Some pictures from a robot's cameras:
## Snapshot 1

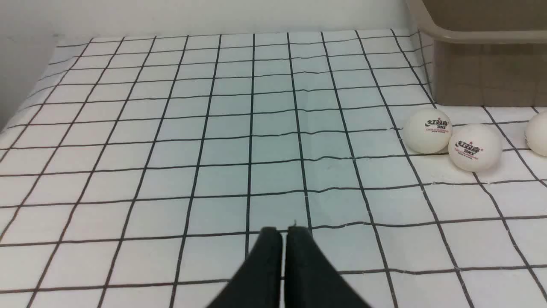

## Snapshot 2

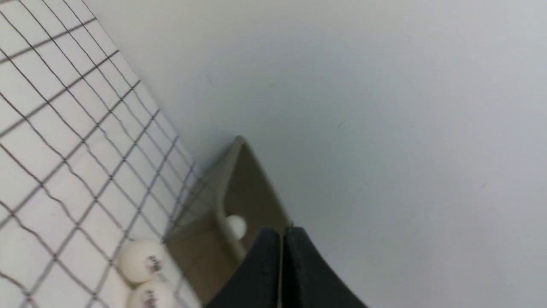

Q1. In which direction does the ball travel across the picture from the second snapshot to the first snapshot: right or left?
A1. right

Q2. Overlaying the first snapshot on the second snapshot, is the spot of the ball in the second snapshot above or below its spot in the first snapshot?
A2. below

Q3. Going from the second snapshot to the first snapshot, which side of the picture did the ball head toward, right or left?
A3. right

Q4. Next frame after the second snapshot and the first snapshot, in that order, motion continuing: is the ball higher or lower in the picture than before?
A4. higher

